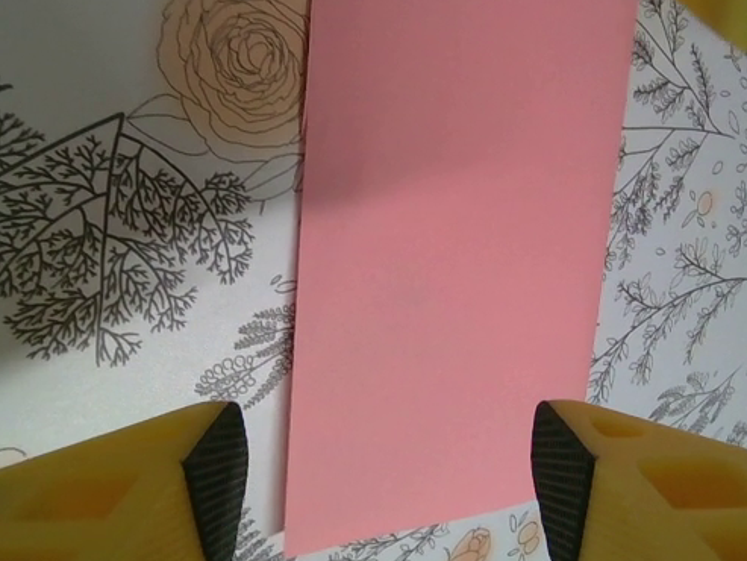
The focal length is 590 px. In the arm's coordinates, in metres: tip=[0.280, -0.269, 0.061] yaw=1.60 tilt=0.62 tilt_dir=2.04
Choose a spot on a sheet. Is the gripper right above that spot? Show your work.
Sheet: pixel (452, 226)
Spot straight below the gripper: (276, 333)
Gap right in the image ≈ 0.049 m
Gap up in the image ≈ 0.018 m
Image right, in the arm's axes = (cos(yaw), sin(yaw)) = (cos(1.60), sin(1.60)) = (-0.029, 1.000)
Image up, in the arm's axes = (-sin(yaw), cos(yaw)) = (-1.000, -0.029)
Move = gap right × image right + gap up × image up = 0.049 × (-0.029, 1.000) + 0.018 × (-1.000, -0.029) = (-0.019, 0.048) m
New position = tip + move = (0.280, -0.269) + (-0.019, 0.048) = (0.261, -0.221) m
Distance to move = √((-0.019)² + 0.048²) = 0.052 m
Lined up (within 0.02 m)? 0.052 ≥ 0.02, so no
